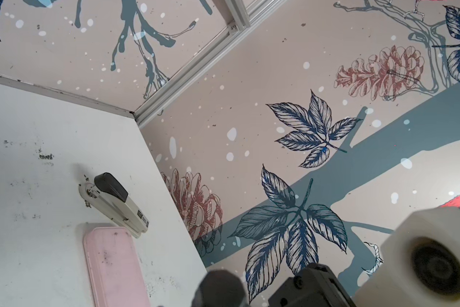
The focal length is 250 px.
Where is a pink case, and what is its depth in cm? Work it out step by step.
Position in the image: (121, 302)
Endpoints: (95, 302), (146, 291)
Size in pixels = √((146 - 95)² + (302 - 291)²) = 52 px
Real size ≈ 8.8 cm
Depth = focal length · real size / size in pixels = 250 · 8.8 / 52 = 42.3 cm
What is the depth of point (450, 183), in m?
0.511
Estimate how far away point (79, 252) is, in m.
0.403
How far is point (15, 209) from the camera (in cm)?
35.4
